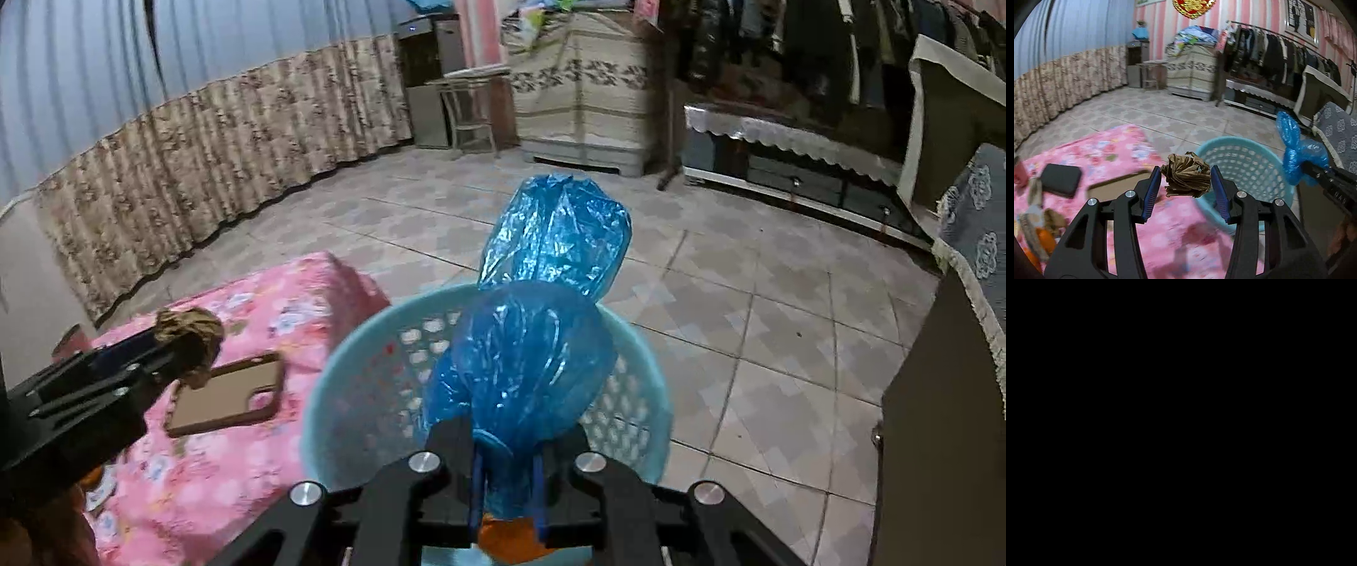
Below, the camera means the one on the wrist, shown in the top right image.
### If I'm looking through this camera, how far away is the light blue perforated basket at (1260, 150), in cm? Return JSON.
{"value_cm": 32.1}

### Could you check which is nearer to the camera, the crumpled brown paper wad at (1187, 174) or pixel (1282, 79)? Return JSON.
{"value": "crumpled brown paper wad at (1187, 174)"}

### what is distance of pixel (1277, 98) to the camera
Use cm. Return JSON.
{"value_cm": 153.5}

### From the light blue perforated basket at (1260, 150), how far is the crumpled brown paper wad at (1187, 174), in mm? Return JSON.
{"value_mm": 293}

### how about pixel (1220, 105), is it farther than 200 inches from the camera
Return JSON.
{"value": false}

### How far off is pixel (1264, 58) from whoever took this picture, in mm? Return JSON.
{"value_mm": 1261}

